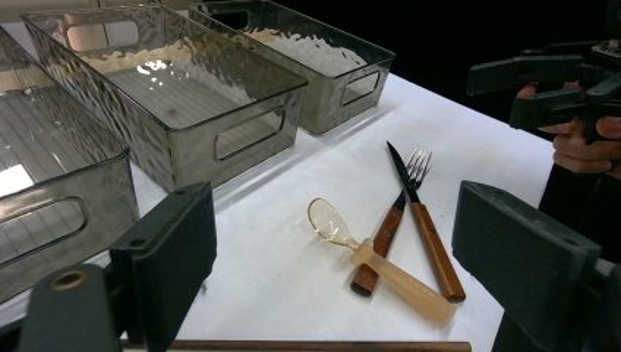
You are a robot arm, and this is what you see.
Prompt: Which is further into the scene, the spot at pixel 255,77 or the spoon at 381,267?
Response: the spot at pixel 255,77

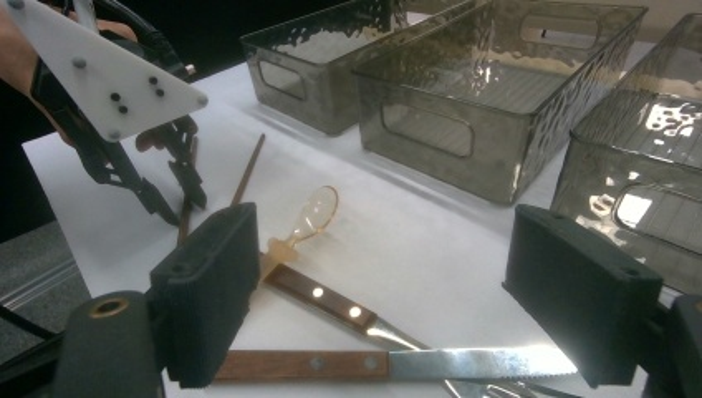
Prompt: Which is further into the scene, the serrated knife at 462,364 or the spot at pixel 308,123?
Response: the spot at pixel 308,123

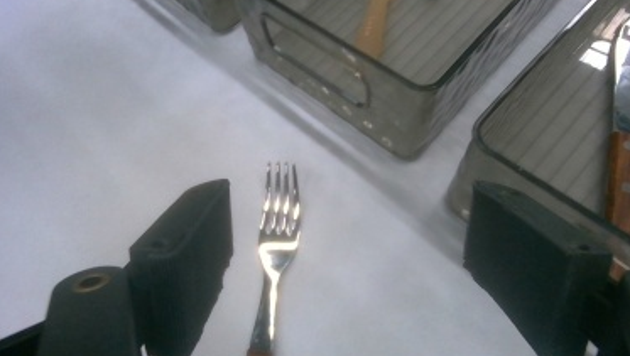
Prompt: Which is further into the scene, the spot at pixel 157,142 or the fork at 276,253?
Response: the spot at pixel 157,142

